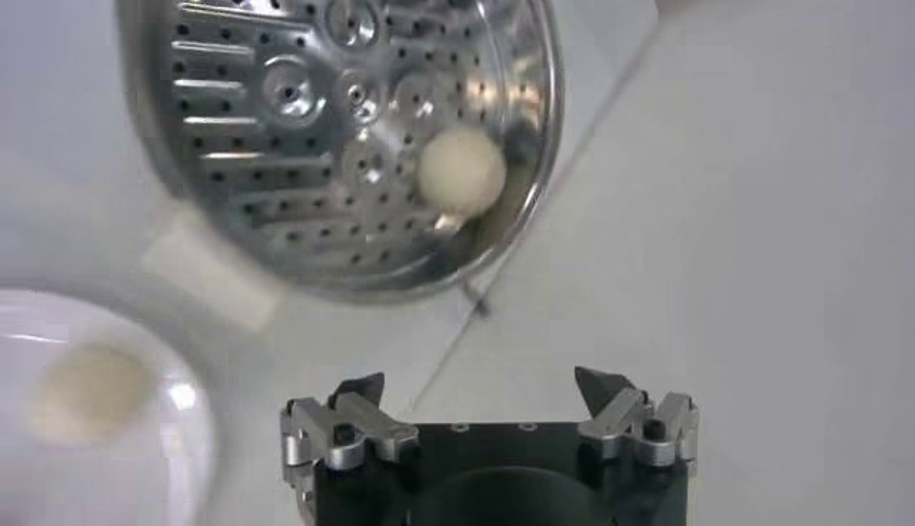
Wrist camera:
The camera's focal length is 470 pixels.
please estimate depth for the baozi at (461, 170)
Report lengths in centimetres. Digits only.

36.8

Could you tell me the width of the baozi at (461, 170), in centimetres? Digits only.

6.9

